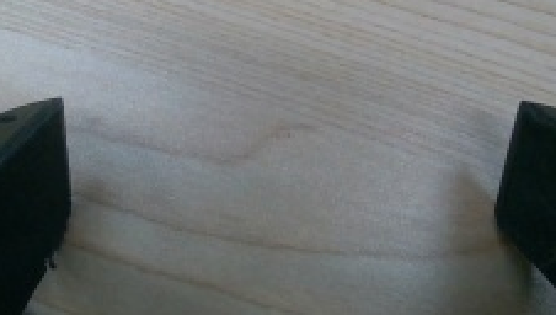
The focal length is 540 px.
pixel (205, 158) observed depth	10.4 cm
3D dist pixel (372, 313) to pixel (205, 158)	4.1 cm
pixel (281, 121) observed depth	10.9 cm
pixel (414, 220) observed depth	10.3 cm
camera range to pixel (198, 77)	11.1 cm
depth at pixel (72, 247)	9.6 cm
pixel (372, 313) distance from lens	9.6 cm
